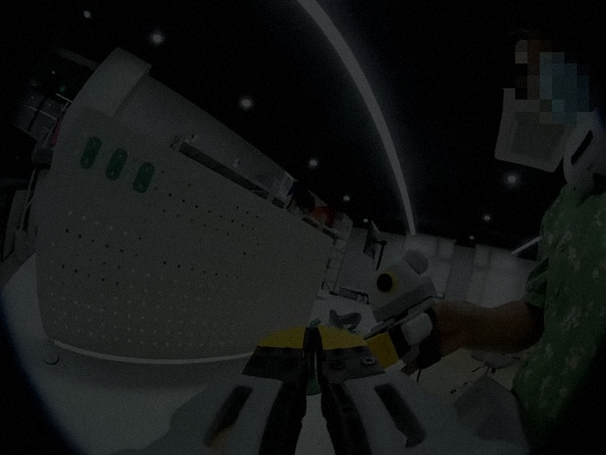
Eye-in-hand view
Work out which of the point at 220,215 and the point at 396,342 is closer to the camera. point at 396,342
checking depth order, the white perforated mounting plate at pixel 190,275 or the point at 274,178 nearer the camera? white perforated mounting plate at pixel 190,275
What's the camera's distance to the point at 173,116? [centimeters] 190.2
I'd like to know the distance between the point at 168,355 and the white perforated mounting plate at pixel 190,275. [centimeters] 17.5
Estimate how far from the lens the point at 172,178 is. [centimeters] 24.5
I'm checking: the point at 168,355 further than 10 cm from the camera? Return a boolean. true
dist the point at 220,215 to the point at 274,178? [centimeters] 289.5
